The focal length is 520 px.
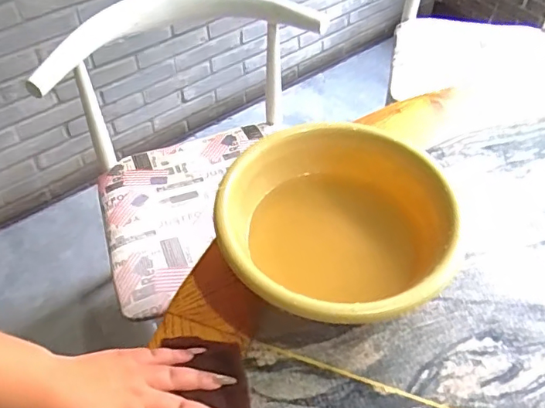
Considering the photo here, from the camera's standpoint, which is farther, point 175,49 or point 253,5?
point 175,49

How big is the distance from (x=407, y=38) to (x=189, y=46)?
66.9cm

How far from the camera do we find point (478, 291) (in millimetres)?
573

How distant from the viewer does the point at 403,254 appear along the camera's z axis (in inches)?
23.31

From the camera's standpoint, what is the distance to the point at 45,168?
1.516m

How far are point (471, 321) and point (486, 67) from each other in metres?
1.163

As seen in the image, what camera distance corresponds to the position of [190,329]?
54.8 centimetres

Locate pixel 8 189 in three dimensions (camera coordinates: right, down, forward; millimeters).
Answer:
(-756, -41, 1483)

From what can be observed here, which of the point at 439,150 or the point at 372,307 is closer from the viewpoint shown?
the point at 372,307

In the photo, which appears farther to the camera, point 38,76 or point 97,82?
point 97,82

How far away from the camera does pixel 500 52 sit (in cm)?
152.7

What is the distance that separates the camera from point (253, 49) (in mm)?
1819

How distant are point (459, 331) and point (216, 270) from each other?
268 millimetres

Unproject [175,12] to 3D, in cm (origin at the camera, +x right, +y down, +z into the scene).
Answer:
(-19.0, -37.6, 101.5)

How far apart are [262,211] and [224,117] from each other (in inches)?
52.52

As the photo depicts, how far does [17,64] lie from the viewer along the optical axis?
1.281 m

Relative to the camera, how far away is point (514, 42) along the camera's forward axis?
1532 mm

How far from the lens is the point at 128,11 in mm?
961

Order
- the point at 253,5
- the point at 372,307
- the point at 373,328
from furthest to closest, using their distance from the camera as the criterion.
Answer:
the point at 253,5 → the point at 373,328 → the point at 372,307

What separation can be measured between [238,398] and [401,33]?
52.51 inches

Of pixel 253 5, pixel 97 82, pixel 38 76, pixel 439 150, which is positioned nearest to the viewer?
pixel 439 150

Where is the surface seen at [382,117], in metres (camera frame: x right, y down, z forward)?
(0.166, -0.132, 0.783)

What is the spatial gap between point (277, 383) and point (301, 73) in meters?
1.693
